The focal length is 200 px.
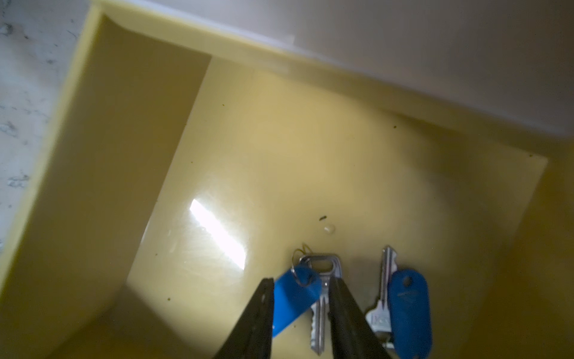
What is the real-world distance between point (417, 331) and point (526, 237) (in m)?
0.078

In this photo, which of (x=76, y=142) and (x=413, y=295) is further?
(x=413, y=295)

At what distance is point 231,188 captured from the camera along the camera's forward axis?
0.113 m

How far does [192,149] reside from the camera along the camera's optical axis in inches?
4.41

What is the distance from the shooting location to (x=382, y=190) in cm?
11.4

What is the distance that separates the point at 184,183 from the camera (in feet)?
0.369

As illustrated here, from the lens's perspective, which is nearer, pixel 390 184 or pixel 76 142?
pixel 76 142

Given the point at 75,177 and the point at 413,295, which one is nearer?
the point at 75,177

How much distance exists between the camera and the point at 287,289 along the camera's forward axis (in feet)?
0.354

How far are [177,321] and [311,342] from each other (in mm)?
78

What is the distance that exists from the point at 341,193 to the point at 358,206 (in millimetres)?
12

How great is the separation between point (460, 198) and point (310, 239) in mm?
89

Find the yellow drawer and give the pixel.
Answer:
[149,130]

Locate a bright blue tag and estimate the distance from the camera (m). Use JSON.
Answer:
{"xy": [294, 292], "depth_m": 0.108}

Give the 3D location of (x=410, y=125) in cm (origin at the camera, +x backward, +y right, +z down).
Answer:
(-11.3, 6.5, -2.6)

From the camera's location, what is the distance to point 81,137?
0.060m

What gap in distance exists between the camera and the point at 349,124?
112 millimetres

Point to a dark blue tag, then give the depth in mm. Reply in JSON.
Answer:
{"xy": [410, 311], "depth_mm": 111}

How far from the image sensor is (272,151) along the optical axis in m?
0.112

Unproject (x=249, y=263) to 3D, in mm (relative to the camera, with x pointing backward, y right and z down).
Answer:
(-114, -26, 47)
